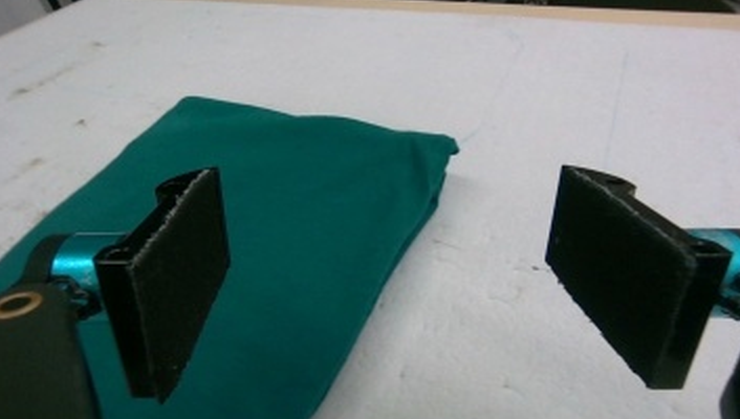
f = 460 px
(1) Is it more than 5 inches from the camera to the spot at (669, 340)?
1) No
2) Yes
Solution: 1
(2) Is the spot at (91, 26) nearer to the camera than the spot at (434, 9), or the other way round?
1) the spot at (434, 9)
2) the spot at (91, 26)
Solution: 1
(3) Could you check if the spot at (216, 42) is closer to the camera than 30 inches?
1) Yes
2) No
Solution: 1
(4) Relative to the camera, is the spot at (388, 38) nearer than the spot at (367, 187)?
1) Yes
2) No
Solution: 2
(5) Can you tell how far the spot at (472, 225) is from the camera?
1) 5.7 inches
2) 3.7 inches
3) 8.9 inches
Solution: 3
(6) Estimate, in the real 3D scene, the distance from the spot at (472, 225) to the spot at (669, 340).
1) 3.7 inches
2) 5.9 inches
Solution: 2
